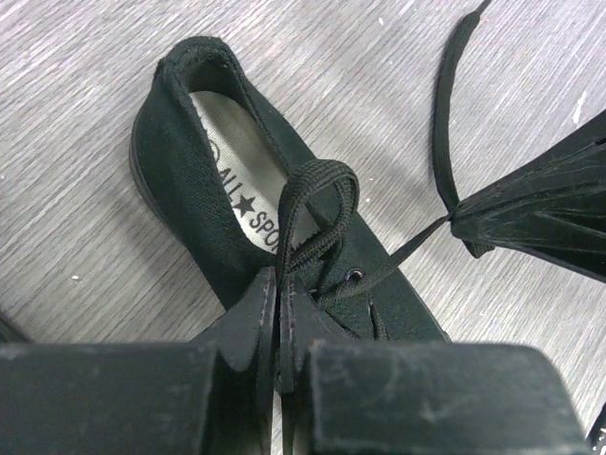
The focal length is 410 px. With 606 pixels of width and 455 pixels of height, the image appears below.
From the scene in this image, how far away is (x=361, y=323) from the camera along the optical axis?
165 millimetres

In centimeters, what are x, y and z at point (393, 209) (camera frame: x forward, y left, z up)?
(23.2, -5.0, 1.0)

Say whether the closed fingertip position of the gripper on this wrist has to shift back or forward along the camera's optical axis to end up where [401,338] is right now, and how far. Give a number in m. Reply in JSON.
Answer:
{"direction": "forward", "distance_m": 0.029}

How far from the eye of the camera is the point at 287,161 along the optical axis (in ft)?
0.53

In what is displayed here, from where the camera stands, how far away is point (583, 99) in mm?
298

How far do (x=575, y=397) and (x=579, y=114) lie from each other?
195 mm

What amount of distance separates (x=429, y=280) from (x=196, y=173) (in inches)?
6.20

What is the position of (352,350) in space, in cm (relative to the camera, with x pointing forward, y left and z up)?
(3.4, -0.4, -1.0)

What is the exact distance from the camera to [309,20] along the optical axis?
218 millimetres

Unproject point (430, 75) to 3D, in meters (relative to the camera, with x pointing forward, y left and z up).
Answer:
(0.247, -0.076, 0.091)

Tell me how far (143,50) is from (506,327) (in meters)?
0.26

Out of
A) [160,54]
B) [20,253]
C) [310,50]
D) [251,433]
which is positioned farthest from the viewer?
[310,50]

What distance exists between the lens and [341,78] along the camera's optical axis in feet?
0.73

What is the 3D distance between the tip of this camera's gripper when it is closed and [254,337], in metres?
0.07

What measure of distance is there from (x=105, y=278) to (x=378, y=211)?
0.464 ft

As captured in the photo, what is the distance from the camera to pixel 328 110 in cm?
21.9

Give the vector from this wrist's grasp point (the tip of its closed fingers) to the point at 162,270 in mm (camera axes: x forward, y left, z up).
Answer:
(33, 53, -1)

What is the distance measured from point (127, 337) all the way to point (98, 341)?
0.01 meters

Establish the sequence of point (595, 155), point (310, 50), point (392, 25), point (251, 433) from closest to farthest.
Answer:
point (251, 433), point (595, 155), point (310, 50), point (392, 25)

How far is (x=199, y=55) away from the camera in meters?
0.13

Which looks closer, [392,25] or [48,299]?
[48,299]

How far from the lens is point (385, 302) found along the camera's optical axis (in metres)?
0.18

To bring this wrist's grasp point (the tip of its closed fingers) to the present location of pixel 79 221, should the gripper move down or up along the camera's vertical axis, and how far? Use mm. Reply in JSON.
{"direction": "up", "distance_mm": 21}

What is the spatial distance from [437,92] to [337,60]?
0.219ft

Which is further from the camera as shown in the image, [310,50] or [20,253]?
[310,50]

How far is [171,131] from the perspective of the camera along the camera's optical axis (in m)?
0.13

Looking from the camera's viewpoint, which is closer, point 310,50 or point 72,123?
point 72,123
